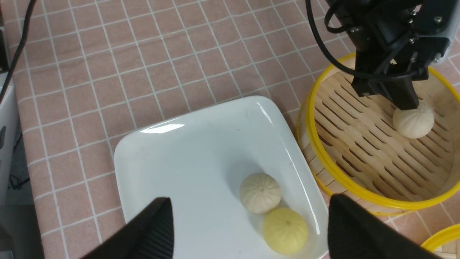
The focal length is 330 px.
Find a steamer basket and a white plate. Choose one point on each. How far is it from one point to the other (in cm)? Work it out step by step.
Steamer basket: pixel (393, 171), depth: about 43.8 cm
White plate: pixel (185, 159), depth: about 44.7 cm
Offset across the image: about 28.0 cm
Depth offset = 44.7 - 43.8 = 0.9 cm
Straight-line distance = sqrt(offset across the image^2 + depth offset^2) = sqrt(28.0^2 + 0.9^2) = 28.0 cm
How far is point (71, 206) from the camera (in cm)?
41.7
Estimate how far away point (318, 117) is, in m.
0.463
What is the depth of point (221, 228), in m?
0.416
